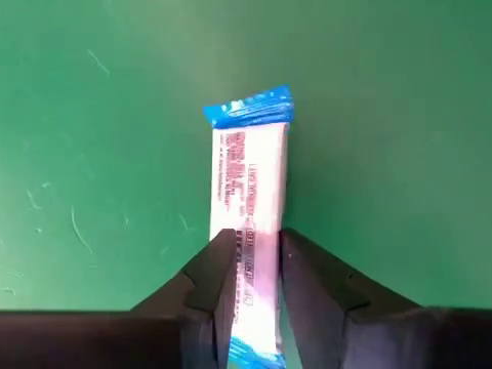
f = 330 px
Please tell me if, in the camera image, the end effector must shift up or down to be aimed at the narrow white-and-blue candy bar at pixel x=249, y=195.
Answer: Up.
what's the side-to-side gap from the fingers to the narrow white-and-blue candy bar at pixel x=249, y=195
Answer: 0.4 cm to the left.
